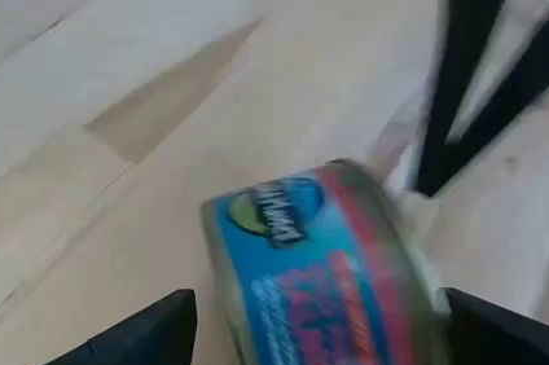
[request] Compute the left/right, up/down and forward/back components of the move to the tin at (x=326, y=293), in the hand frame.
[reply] Reaching the tin means the fingers travel 0.0 centimeters to the right, 1.1 centimeters up and 1.4 centimeters back.
